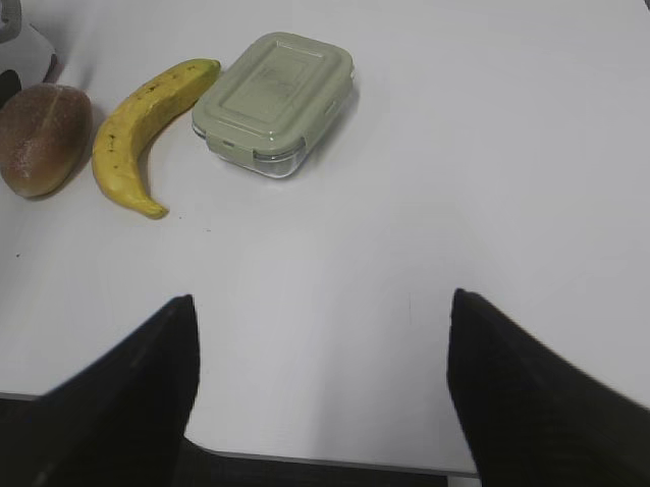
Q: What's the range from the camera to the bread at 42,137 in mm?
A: 415 mm
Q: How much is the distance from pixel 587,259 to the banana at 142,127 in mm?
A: 389 mm
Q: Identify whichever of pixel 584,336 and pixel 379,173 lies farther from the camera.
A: pixel 379,173
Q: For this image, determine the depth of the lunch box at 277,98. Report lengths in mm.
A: 413 mm
